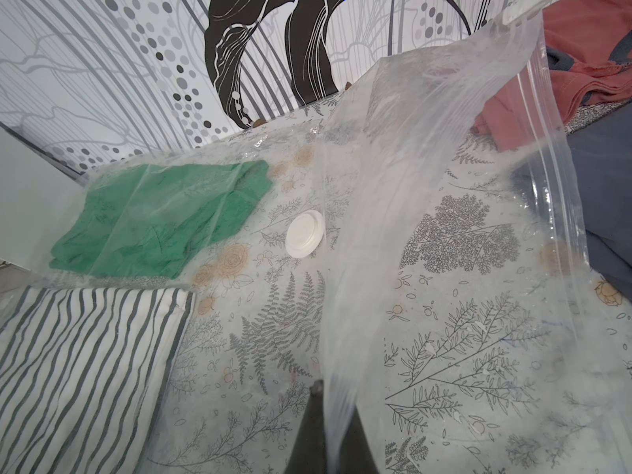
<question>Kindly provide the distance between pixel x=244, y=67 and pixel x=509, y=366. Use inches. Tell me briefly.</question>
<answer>The direct distance between pixel x=244, y=67 and pixel x=509, y=366 works out to 19.5in.</answer>
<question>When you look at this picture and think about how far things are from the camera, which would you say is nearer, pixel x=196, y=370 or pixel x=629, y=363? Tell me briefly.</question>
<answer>The nearer to the camera, of pixel x=196, y=370 and pixel x=629, y=363, is pixel x=629, y=363.</answer>
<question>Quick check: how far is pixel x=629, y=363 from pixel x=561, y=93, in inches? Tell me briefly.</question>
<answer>Measured point to point, pixel x=629, y=363 and pixel x=561, y=93 are 10.1in apart.</answer>
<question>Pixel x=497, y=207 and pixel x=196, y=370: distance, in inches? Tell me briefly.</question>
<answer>As the crow flies, pixel x=497, y=207 to pixel x=196, y=370 is 13.5in.</answer>
